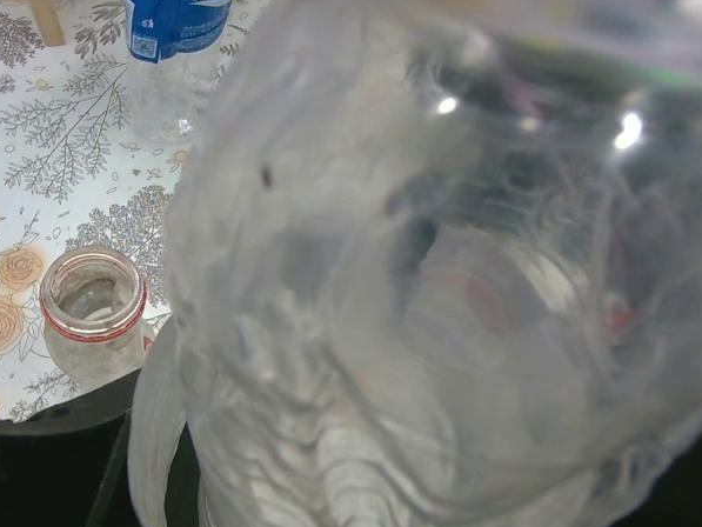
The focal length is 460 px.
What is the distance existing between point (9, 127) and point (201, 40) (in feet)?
0.55

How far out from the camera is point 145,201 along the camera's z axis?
0.35m

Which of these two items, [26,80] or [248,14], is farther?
[248,14]

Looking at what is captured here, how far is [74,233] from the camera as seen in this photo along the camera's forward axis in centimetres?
32.3

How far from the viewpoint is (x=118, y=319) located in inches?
7.43

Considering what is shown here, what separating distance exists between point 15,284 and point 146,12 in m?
0.19

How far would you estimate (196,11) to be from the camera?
0.26 meters

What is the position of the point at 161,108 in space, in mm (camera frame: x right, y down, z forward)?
(-151, -123, 367)

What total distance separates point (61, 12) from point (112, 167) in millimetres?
151

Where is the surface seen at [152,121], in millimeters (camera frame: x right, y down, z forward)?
(-160, -114, 369)

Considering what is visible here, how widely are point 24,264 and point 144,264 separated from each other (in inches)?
2.98

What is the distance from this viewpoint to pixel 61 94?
0.36 metres

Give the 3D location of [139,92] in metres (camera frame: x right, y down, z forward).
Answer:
(-0.155, -0.125, 0.336)

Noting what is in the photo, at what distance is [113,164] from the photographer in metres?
0.35

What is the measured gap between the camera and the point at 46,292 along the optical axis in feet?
0.59

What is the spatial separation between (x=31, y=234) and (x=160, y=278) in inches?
3.58

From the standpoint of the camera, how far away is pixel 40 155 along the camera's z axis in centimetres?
33.4

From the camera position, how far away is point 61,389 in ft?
0.94
